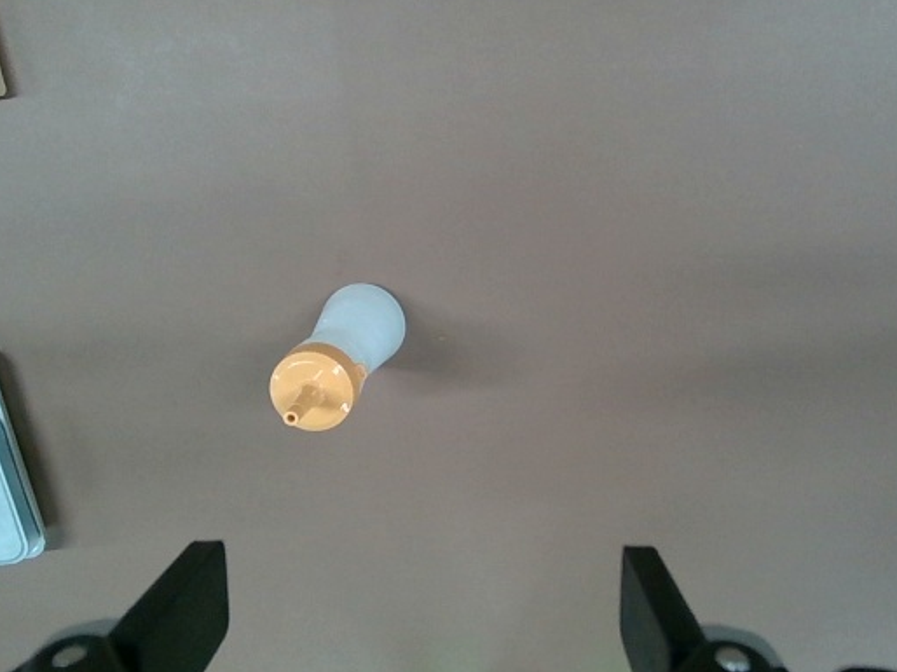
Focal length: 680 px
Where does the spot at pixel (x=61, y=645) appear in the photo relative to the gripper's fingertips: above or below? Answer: below
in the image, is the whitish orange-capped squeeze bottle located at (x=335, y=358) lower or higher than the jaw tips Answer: higher
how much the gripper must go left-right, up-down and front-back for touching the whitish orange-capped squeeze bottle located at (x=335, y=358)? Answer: 7.1 cm left; 0.4 cm up; 25.3 cm forward
